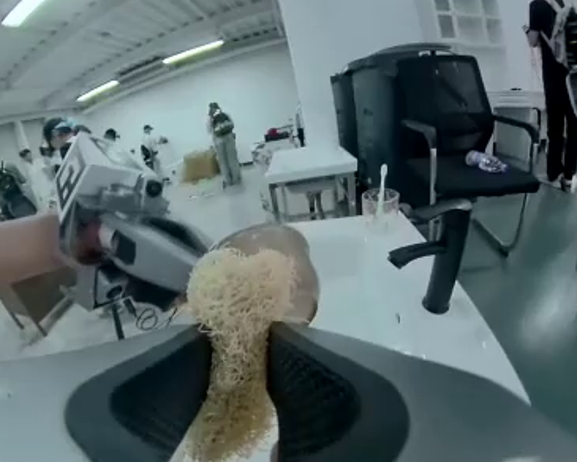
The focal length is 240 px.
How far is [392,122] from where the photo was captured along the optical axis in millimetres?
1261

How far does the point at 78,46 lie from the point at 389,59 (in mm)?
4150

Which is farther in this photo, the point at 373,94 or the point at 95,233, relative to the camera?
the point at 373,94

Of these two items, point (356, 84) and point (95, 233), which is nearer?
point (95, 233)

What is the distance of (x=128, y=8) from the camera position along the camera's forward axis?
1.820 m

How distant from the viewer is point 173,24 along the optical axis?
272.2cm

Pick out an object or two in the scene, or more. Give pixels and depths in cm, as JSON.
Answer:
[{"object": "bowl", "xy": [291, 247], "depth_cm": 17.4}]

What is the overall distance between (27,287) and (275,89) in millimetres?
5016

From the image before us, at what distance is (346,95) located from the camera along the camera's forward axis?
1682 millimetres

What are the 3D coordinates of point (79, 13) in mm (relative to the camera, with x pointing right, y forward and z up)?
(-2328, 1434, 2548)

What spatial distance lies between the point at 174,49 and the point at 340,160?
4.304m

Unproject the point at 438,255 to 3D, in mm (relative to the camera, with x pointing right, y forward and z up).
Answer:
(221, 337, -39)

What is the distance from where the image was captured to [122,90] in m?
3.886

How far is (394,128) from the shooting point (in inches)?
49.88

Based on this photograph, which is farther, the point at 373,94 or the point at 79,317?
the point at 79,317

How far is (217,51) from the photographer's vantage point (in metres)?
3.897

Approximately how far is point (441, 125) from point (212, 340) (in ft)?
4.845

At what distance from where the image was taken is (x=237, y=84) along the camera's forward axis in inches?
169.07
